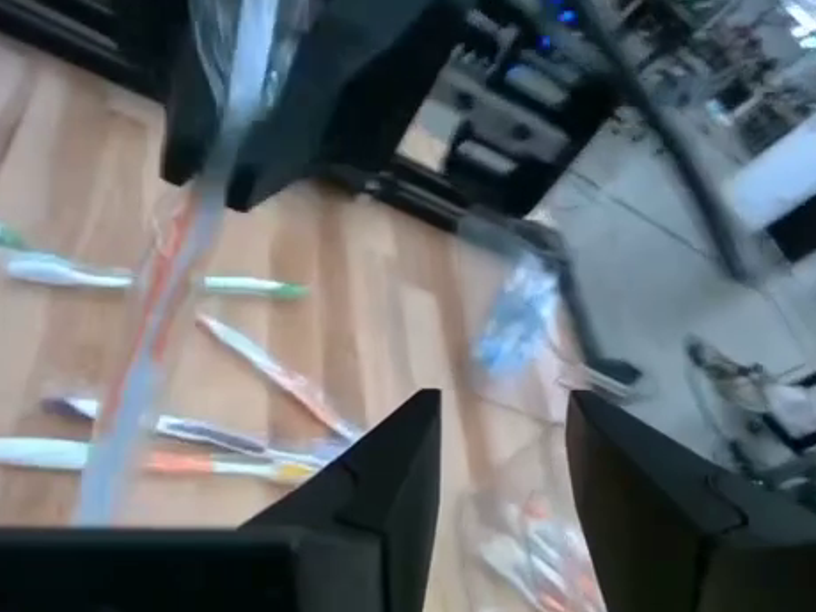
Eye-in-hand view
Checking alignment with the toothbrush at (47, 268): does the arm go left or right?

Left.

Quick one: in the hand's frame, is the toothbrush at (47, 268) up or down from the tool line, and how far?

Shift 3.7 centimeters down.

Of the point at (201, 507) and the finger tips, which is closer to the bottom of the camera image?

The point at (201, 507) is nearer the bottom of the camera image than the finger tips.

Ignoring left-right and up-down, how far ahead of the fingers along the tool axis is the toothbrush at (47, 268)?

22.6 centimeters or so.

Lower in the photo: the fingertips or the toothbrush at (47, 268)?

In the photo, the fingertips appear lower than the toothbrush at (47, 268).

